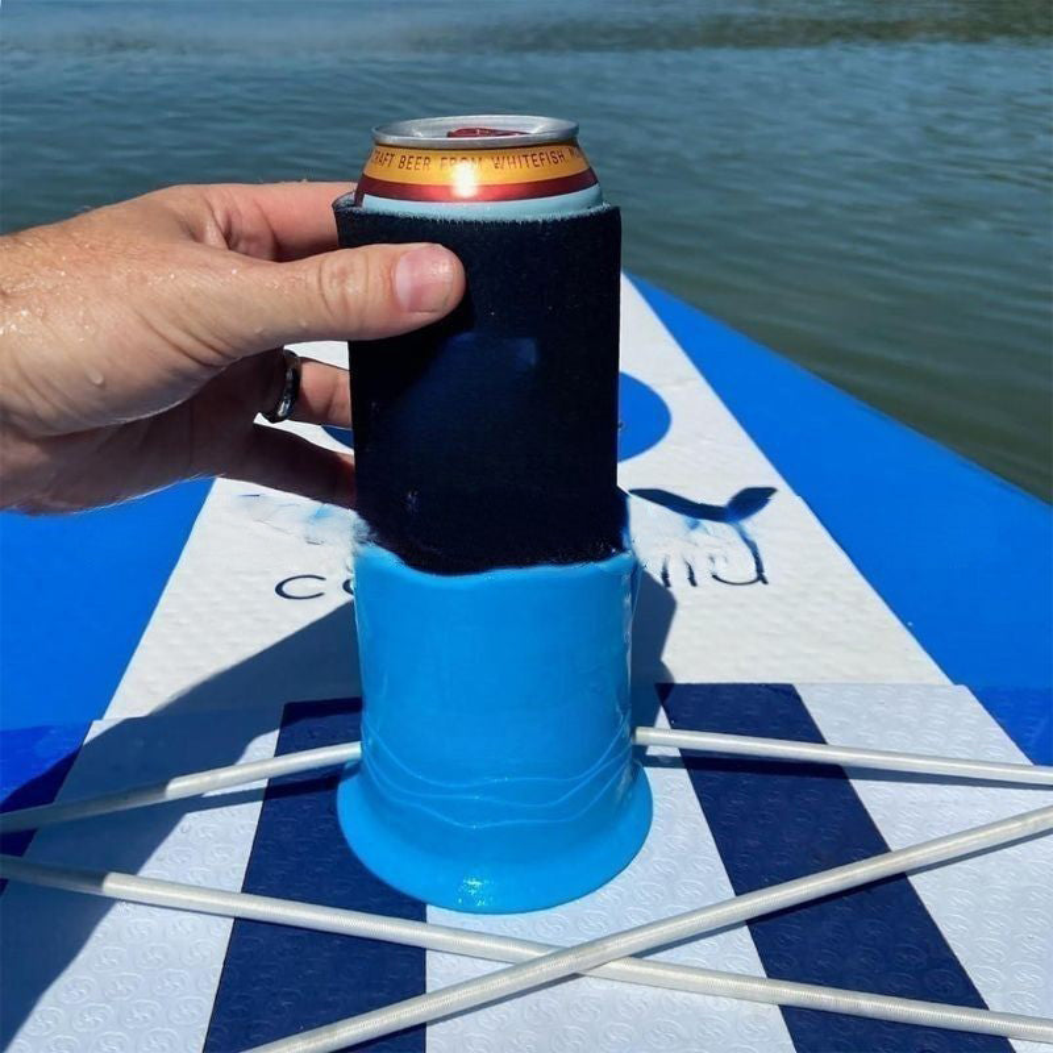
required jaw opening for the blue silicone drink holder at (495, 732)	9.0 cm.
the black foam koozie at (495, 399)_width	6.5 cm.
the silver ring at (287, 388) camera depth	54.9 cm.
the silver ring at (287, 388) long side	2.2 cm.
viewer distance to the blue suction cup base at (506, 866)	48.4 cm.
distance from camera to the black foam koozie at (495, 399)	43.7 cm.
